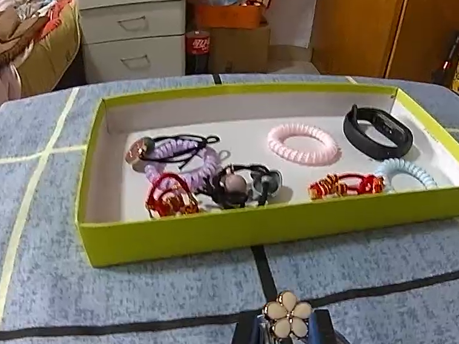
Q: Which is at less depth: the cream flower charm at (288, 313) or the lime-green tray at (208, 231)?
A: the cream flower charm
